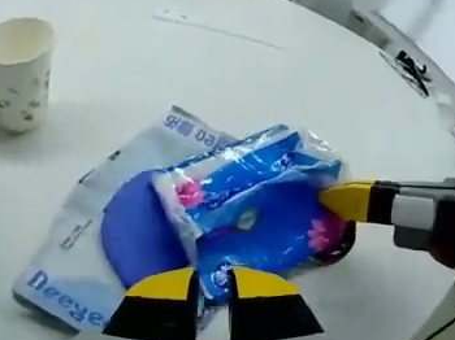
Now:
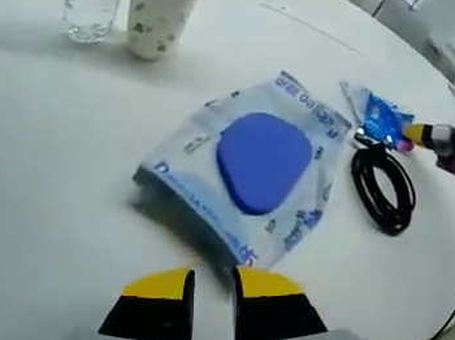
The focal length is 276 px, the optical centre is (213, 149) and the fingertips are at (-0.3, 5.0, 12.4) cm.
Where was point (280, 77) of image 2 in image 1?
[170, 114]
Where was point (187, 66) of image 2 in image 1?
[68, 125]
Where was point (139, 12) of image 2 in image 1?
out of view
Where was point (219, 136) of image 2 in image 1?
[101, 216]
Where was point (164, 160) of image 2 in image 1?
[41, 268]
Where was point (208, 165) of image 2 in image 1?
[93, 256]
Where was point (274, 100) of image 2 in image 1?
[165, 148]
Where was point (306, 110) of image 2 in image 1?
[204, 150]
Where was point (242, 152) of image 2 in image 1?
[130, 229]
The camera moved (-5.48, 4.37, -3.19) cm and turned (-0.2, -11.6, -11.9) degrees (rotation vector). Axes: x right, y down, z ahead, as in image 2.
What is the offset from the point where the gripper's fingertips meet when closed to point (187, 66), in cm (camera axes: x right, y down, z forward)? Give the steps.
Match in image 1: (68, 125)
Lens distortion: too large to triangulate
Estimated depth: about 27.7 cm
Right of the camera: about -2.6 cm
Down from the camera: about -8.6 cm
Offset = (right, down, depth) - fingertips = (-2.6, -8.6, 27.7) - (-0.3, 5.0, 12.4) = (-2.3, -13.6, 15.3) cm
Would closing now pinch that exact spot? no
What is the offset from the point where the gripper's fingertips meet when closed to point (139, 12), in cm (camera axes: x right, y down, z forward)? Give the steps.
Match in image 1: out of view, so can't triangulate
Estimated depth: about 21.5 cm
Right of the camera: about -6.4 cm
Down from the camera: about -12.0 cm
Offset = (right, down, depth) - fingertips = (-6.4, -12.0, 21.5) - (-0.3, 5.0, 12.4) = (-6.1, -17.0, 9.1) cm
Would closing now pinch that exact spot? no
